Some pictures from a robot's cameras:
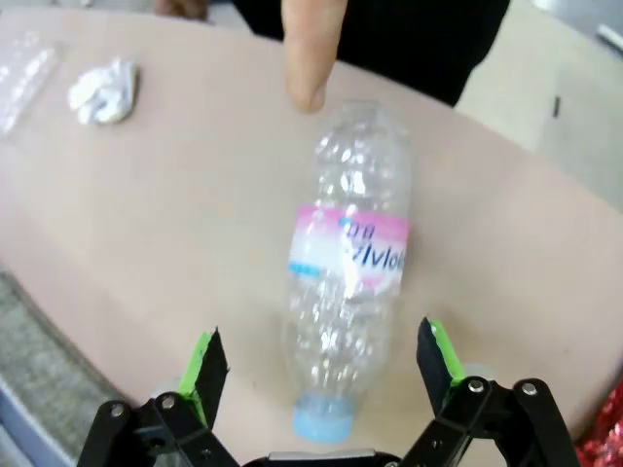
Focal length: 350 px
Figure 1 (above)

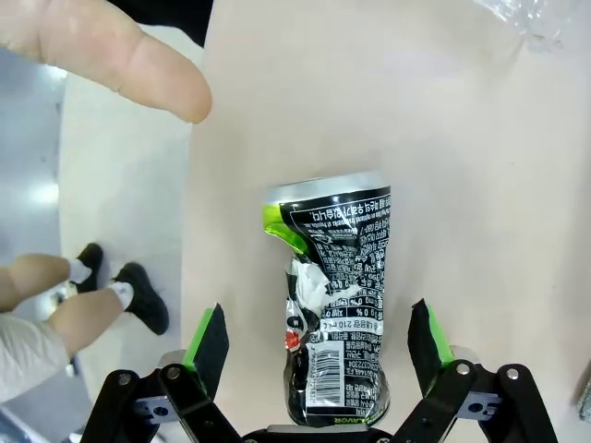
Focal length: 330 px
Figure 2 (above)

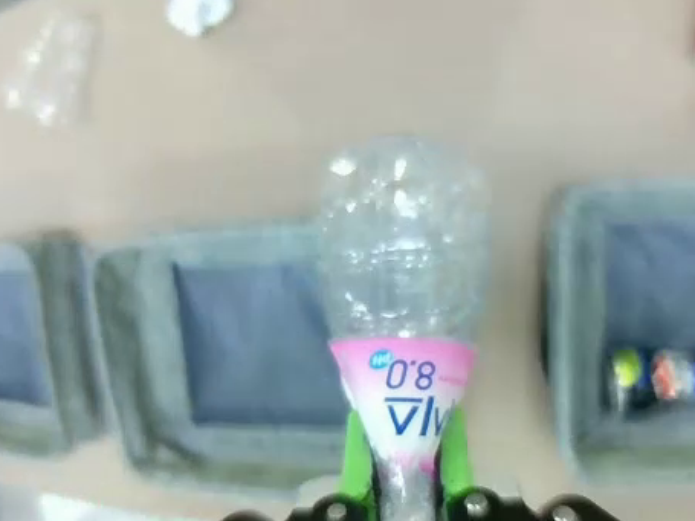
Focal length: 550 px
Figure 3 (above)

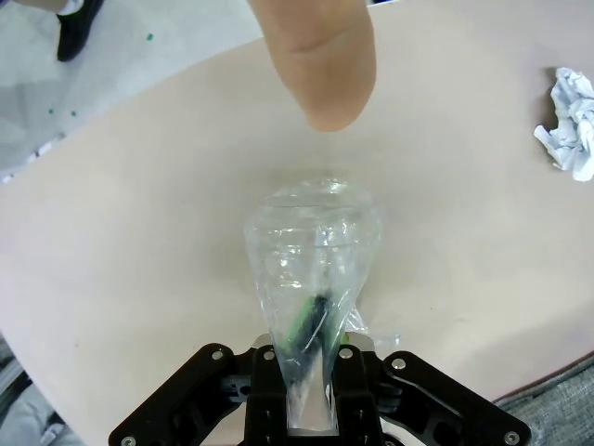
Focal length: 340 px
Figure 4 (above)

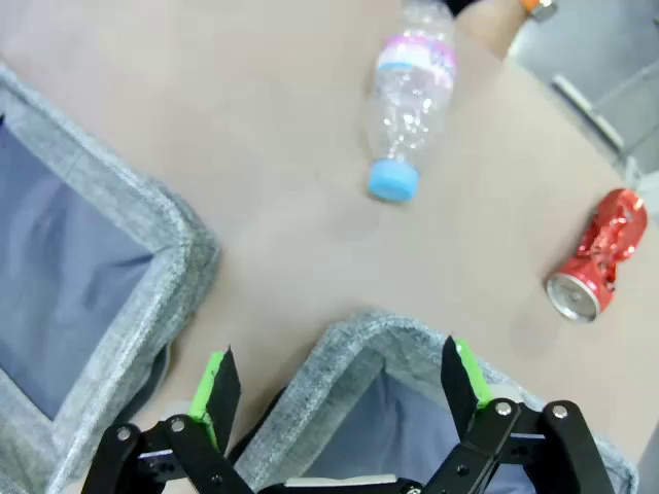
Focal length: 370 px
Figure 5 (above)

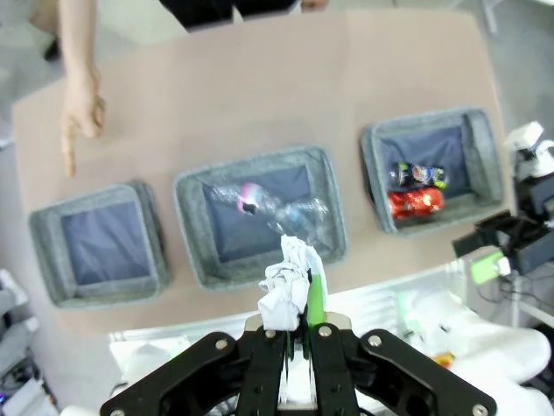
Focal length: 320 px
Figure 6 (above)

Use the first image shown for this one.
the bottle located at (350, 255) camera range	15.1 cm
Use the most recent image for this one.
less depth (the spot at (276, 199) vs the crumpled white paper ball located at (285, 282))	The crumpled white paper ball located at (285, 282)
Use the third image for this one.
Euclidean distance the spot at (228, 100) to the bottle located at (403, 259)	39.2 cm
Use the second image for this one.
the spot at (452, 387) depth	8.4 cm
